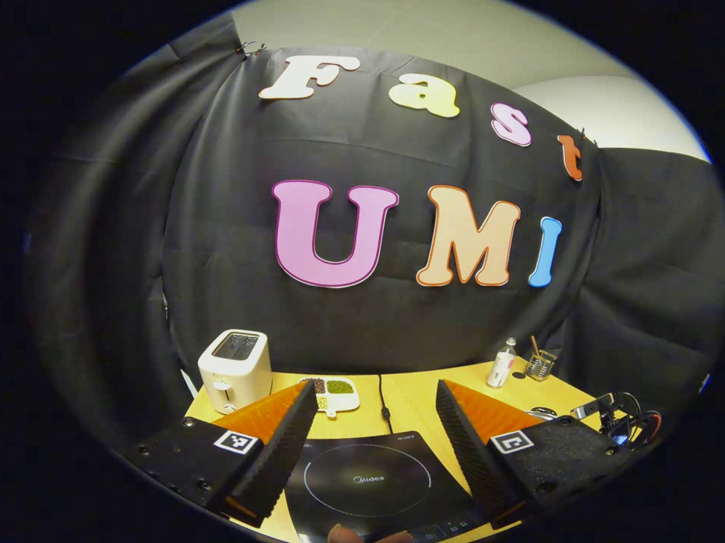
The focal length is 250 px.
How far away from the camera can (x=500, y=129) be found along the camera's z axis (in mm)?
563

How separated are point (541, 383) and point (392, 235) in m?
0.752

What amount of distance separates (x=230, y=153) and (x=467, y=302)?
827 mm

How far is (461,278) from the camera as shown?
629mm

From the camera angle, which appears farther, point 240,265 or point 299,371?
point 299,371

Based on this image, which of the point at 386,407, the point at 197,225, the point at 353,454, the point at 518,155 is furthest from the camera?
the point at 518,155

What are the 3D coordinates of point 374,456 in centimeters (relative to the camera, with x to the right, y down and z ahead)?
(1.4, 35.8, 29.4)

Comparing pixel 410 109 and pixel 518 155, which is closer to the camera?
pixel 410 109

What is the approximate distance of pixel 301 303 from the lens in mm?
600

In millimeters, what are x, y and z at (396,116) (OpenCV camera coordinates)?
(85, -483, 527)

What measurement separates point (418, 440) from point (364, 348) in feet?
1.123

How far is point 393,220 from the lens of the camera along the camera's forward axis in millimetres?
577

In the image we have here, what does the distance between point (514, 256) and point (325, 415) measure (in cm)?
73.8

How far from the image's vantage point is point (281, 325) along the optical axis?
0.604m

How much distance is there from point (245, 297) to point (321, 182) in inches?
15.05

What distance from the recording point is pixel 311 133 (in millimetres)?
514

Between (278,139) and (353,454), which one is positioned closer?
(353,454)

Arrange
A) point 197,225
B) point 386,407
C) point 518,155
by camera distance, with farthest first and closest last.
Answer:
1. point 518,155
2. point 197,225
3. point 386,407

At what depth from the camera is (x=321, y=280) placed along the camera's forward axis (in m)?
0.591

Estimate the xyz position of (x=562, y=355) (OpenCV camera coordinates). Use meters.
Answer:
(0.978, 0.472, 0.814)

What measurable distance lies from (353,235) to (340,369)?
0.434m

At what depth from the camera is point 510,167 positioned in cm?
59.0

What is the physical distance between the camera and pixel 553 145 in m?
0.595
